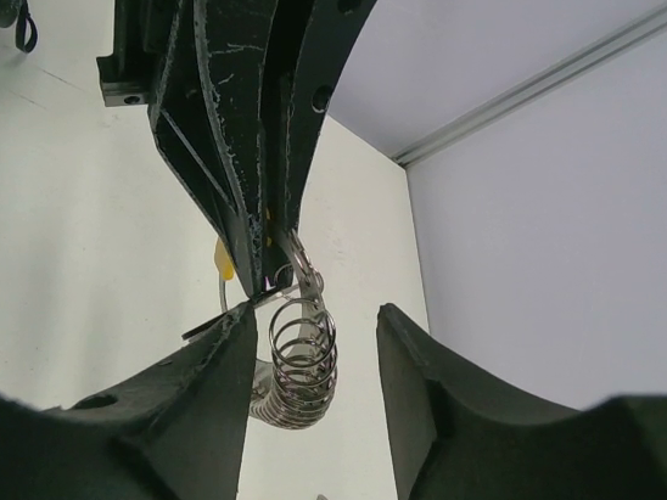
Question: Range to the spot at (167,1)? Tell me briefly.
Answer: 133 mm from the camera.

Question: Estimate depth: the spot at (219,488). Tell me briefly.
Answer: Around 94 mm.

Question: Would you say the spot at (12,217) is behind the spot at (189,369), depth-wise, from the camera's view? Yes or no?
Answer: Yes.

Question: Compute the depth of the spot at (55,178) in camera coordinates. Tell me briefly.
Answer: Maybe 419 mm.

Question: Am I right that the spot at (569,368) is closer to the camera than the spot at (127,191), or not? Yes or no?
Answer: No.

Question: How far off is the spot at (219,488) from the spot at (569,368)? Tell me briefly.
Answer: Somewhere around 695 mm.

